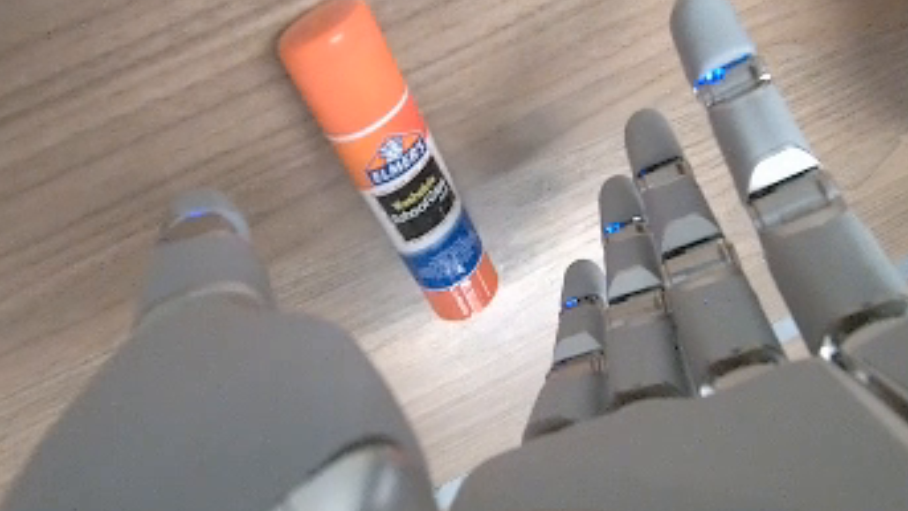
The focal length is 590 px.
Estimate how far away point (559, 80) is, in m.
0.202
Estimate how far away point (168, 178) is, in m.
0.176
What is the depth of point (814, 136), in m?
0.255
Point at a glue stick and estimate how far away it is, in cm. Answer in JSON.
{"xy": [390, 165], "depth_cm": 16.8}
